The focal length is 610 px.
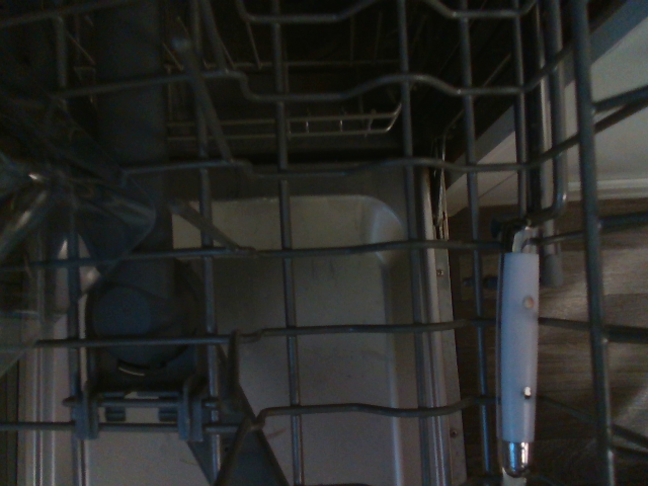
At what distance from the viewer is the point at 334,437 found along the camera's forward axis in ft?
1.55

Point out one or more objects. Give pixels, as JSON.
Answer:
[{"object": "rack wire", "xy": [406, 254]}, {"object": "spoon", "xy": [515, 353]}]

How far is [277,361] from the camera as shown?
49.2 centimetres

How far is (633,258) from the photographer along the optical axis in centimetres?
107.6
